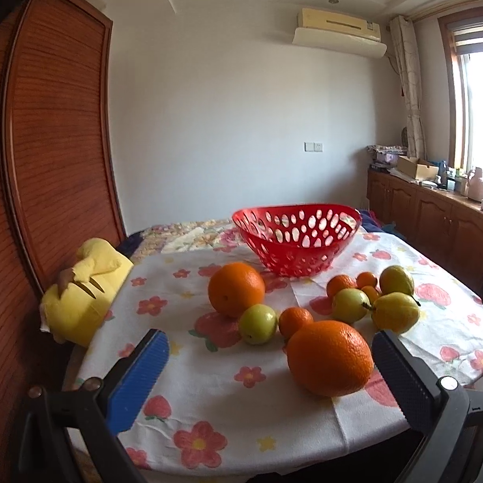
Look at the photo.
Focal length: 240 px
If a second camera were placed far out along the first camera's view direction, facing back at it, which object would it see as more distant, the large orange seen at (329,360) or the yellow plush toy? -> the large orange
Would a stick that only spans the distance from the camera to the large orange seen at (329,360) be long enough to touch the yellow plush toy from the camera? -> no
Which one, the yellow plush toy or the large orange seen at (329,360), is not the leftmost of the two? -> the large orange
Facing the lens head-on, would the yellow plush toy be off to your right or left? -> right
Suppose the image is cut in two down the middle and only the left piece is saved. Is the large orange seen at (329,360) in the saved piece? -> no
